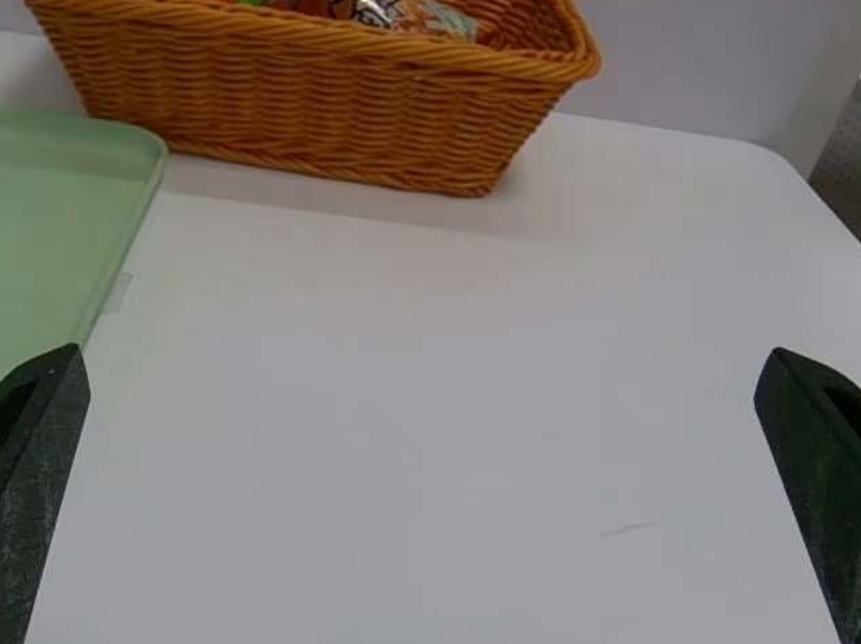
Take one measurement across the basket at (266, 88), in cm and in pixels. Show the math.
Actual span ~ 25.2 cm
Edge pixels: (34, 13), (563, 92)
Span in the image = sqrt((563 - 34)**2 + (92 - 13)**2) = 535 px
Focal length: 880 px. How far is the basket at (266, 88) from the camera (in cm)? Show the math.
Depth = focal length * actual span / span in the image = 880 * 25.2 / 535 = 41.5 cm
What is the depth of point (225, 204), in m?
0.435
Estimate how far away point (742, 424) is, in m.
0.352
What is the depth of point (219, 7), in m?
0.399
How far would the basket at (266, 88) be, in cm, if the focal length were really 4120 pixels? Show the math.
Depth = focal length * actual span / span in the image = 4120 * 25.2 / 535 = 194.1 cm
